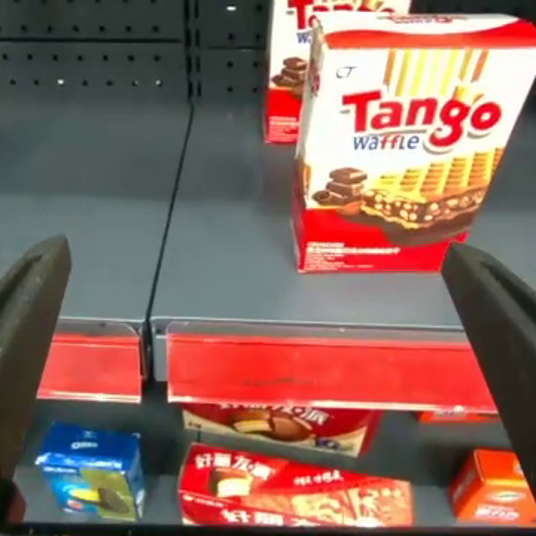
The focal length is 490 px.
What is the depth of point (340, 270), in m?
0.295
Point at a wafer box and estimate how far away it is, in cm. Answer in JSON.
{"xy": [416, 142], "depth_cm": 23.9}
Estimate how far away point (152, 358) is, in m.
0.277
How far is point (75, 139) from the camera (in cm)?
41.4
